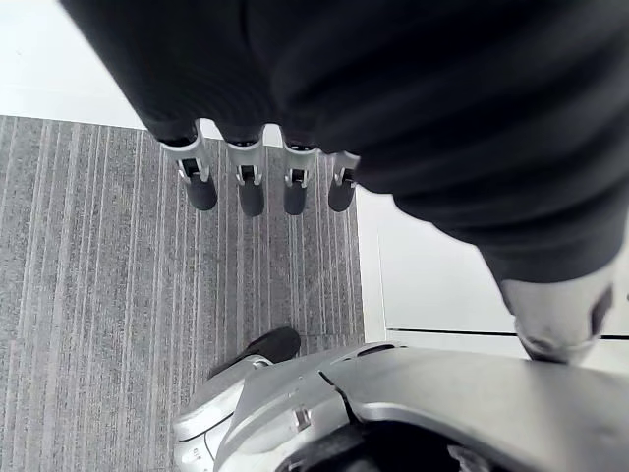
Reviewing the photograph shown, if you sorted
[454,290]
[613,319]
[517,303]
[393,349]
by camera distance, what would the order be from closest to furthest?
1. [517,303]
2. [393,349]
3. [613,319]
4. [454,290]

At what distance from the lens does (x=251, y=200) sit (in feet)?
0.599

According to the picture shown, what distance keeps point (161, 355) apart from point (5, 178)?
0.420 metres

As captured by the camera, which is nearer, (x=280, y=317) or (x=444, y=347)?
(x=444, y=347)

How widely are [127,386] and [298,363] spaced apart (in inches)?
19.42

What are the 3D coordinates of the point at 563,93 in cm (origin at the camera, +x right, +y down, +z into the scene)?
(4.1, -2.6, 5.1)

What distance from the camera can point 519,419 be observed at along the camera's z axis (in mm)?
82

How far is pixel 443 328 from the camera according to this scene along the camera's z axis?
0.410 m

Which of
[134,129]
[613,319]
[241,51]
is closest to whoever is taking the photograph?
[241,51]

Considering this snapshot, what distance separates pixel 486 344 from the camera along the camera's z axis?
1.093ft

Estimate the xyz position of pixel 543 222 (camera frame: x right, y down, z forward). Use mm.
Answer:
(52, -5, 70)

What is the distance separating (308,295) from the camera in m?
0.635

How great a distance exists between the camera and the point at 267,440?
4.54 inches

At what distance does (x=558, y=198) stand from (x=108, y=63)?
10.3 centimetres

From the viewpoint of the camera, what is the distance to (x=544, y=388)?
97 mm

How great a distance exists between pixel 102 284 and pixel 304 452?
1.893ft

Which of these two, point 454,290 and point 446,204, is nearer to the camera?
point 446,204

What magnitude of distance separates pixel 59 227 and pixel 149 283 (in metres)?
0.183

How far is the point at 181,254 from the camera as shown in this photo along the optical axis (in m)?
0.578

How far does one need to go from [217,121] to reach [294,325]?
56.3 cm

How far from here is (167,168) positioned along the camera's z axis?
598 mm

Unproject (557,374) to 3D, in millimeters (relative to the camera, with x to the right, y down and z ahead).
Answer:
(80, 44, 102)

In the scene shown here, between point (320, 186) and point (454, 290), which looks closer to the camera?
point (454, 290)
